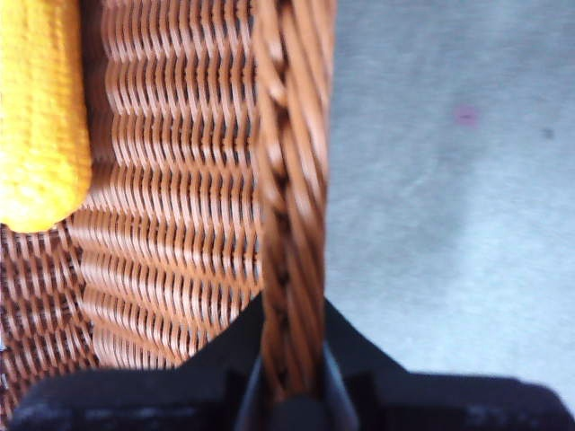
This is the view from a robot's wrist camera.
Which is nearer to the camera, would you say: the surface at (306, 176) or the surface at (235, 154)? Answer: surface at (306, 176)
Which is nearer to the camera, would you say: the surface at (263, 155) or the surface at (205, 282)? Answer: surface at (263, 155)
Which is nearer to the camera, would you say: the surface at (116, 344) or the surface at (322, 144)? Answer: surface at (322, 144)
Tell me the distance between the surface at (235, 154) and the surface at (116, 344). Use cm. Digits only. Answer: 12.7
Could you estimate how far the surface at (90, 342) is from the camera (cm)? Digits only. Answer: 23.7
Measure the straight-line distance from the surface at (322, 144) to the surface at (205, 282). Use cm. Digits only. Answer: 12.1
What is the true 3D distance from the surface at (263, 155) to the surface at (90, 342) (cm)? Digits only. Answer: 20.8
